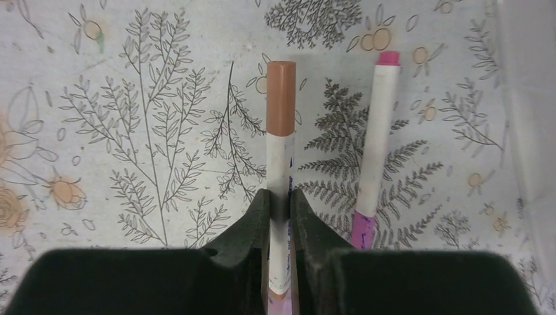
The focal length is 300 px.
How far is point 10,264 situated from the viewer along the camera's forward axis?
183 millimetres

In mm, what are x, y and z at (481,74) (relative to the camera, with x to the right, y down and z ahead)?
(116, -47, 170)

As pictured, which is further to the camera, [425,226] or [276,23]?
[425,226]

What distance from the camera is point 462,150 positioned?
0.602 feet

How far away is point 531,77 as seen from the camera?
169 millimetres

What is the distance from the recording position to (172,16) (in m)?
0.149

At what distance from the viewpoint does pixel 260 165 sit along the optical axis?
0.176 m

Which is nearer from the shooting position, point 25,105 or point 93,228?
point 25,105

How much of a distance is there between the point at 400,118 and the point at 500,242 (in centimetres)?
12.2

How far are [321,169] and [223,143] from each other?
0.193ft

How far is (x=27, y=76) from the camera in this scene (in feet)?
0.500

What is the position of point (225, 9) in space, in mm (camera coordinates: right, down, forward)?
(-26, -73, 150)

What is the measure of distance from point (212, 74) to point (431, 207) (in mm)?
157

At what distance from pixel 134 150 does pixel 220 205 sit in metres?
0.057

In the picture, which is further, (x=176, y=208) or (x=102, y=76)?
(x=176, y=208)

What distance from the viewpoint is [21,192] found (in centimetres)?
17.0

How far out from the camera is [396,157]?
182 mm

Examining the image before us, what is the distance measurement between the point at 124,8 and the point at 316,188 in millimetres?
138

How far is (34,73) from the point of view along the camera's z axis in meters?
0.152

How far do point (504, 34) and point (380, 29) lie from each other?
0.066 meters

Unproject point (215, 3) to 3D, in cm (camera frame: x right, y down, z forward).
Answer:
(-3.1, -7.6, 14.9)
